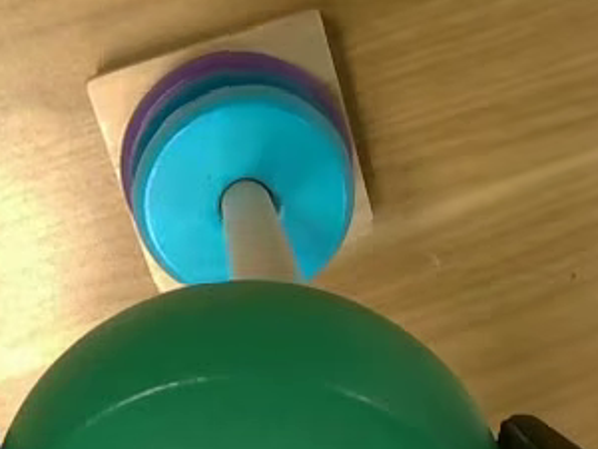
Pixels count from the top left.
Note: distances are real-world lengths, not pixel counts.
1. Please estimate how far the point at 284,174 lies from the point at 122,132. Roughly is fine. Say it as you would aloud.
Eight centimetres.
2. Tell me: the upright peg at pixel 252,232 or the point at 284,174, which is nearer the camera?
The upright peg at pixel 252,232.
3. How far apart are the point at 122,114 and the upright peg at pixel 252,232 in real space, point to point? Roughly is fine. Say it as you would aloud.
Ten centimetres.
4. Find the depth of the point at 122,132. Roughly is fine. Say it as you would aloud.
Twenty-seven centimetres.
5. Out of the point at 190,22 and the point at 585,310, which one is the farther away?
The point at 585,310.
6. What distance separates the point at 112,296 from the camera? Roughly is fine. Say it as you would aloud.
Thirty-one centimetres.
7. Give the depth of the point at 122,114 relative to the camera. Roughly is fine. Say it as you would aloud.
Twenty-seven centimetres.
